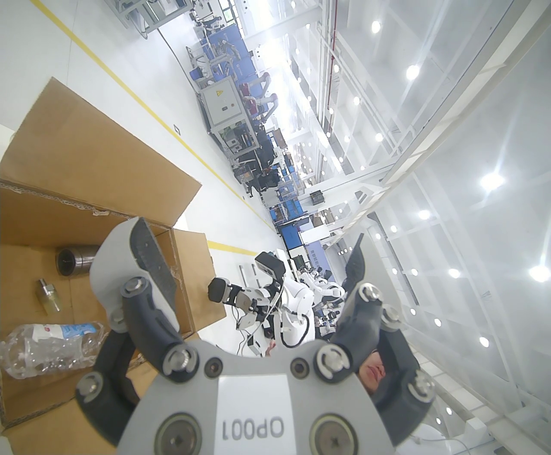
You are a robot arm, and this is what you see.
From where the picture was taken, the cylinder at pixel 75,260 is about 0.3 m away.
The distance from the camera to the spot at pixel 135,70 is 2.2 m.
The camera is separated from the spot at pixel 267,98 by 4.5 m.
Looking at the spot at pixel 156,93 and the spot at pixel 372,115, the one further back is the spot at pixel 372,115.
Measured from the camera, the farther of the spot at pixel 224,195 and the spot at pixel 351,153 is the spot at pixel 351,153.
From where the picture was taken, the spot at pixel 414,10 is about 3.6 m away.
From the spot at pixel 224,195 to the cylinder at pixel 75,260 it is 3.5 m.
